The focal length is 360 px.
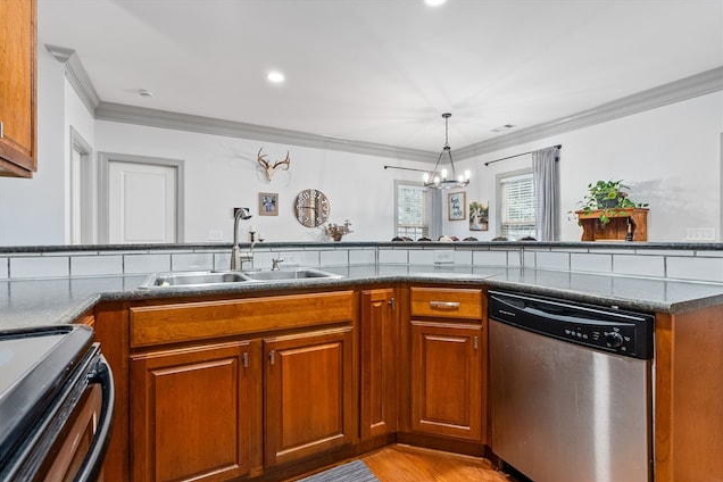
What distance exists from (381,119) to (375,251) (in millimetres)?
2233

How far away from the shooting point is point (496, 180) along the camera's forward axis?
528cm

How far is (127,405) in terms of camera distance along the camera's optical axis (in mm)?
1368

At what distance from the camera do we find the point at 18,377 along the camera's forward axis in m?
0.58

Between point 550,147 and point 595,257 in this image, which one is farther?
point 550,147

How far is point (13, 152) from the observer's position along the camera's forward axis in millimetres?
1102

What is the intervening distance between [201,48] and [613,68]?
3333mm

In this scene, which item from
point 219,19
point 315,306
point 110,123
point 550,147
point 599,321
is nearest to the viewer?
point 599,321

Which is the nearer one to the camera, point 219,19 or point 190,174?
point 219,19

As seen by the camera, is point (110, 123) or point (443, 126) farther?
point (443, 126)

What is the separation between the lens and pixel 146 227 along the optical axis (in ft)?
13.3

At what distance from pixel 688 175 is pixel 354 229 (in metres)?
3.76

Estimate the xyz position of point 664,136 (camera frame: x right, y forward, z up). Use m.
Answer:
(2.92, 3.49, 1.00)

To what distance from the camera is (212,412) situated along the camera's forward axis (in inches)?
59.0

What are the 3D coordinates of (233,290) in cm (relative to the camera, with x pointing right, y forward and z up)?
(-54, 152, -21)

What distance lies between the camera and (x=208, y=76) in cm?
315

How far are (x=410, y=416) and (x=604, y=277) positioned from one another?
123 cm

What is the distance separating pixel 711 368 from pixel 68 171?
3.91m

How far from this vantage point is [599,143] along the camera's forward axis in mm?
4023

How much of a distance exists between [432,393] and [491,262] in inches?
39.5

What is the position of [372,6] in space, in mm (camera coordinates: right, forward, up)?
(64, 2166, 1409)

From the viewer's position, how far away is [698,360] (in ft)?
4.12

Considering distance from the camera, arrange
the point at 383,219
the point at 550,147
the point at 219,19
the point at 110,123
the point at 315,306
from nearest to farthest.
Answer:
the point at 315,306, the point at 219,19, the point at 110,123, the point at 550,147, the point at 383,219
